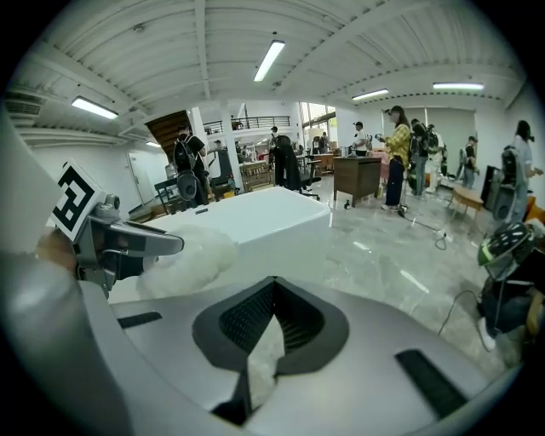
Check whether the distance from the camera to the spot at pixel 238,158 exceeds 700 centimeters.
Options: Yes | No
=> No
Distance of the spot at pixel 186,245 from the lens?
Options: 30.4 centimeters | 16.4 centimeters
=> 16.4 centimeters
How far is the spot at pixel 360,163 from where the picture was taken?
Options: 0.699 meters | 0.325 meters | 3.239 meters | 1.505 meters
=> 1.505 meters
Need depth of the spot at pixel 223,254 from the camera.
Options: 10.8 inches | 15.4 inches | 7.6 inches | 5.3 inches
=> 7.6 inches
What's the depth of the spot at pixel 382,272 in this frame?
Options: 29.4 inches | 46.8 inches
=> 29.4 inches
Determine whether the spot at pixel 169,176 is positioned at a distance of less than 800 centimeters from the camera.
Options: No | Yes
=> Yes
